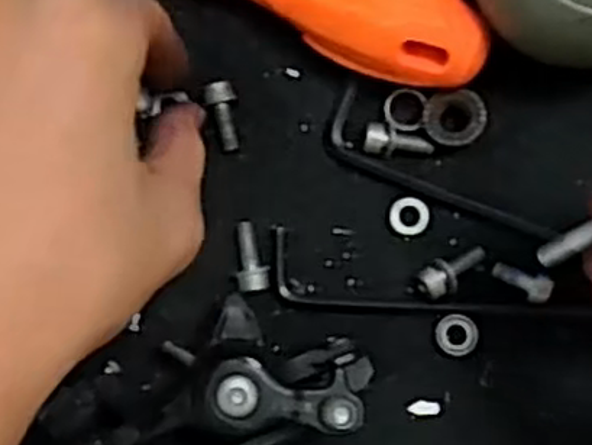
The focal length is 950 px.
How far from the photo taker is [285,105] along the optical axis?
0.988 ft

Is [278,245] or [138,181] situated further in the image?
[278,245]

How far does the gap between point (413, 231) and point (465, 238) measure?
0.016 meters

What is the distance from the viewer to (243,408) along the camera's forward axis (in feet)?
0.821

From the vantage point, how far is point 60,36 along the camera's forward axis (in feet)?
0.673

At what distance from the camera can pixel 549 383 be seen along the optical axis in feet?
0.926

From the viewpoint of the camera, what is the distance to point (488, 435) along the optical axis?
284mm

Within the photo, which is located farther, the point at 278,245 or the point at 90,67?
the point at 278,245

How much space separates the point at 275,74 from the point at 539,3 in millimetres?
86

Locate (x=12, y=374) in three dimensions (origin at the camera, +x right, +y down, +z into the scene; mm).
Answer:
(-59, 32, 198)

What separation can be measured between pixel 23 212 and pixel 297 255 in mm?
114

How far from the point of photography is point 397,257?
11.59 inches

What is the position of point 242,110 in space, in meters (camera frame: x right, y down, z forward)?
(-0.017, -0.035, 0.301)

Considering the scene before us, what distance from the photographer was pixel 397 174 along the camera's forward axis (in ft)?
0.968

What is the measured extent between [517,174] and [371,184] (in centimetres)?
4.4

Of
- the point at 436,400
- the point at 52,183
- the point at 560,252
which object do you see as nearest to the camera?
the point at 52,183

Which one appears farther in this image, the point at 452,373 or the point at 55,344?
the point at 452,373

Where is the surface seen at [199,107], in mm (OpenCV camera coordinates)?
(-30, -35, 289)

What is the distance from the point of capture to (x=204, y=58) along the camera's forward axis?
303 mm

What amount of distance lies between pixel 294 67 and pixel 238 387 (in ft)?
0.349

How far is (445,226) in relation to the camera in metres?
0.294

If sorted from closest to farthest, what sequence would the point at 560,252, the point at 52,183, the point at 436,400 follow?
the point at 52,183
the point at 560,252
the point at 436,400

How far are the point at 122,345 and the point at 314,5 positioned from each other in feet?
0.390
